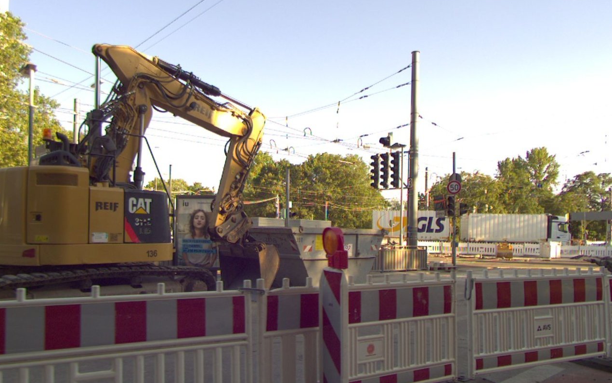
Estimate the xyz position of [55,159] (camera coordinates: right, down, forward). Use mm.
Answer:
(-3511, -433, 6429)

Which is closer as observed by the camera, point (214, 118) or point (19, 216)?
point (19, 216)

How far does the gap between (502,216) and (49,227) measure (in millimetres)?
47520

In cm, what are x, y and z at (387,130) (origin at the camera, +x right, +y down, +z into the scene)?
(326, -234, 1989)

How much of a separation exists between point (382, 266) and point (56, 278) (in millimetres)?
13060

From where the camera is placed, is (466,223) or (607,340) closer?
(607,340)

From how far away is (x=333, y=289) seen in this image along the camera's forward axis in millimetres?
3467

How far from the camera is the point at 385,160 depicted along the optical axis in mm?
19670

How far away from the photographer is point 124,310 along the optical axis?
719 cm

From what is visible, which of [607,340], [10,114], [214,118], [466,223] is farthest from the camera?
[466,223]

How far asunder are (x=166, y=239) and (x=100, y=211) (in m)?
1.22

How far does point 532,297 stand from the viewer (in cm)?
512

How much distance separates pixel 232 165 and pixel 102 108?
2850mm

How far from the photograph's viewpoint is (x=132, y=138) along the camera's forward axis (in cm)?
821

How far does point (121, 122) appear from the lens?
25.5ft

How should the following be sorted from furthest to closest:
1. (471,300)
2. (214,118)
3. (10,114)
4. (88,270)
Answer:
1. (10,114)
2. (214,118)
3. (88,270)
4. (471,300)

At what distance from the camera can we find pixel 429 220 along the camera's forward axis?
1906 inches

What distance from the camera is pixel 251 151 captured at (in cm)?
1032

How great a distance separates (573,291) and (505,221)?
45.7 metres

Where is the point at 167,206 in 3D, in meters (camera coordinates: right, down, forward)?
(-2.39, 0.25, 7.98)

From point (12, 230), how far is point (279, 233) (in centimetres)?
581

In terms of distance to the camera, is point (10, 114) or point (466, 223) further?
point (466, 223)

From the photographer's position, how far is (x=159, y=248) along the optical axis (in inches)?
296
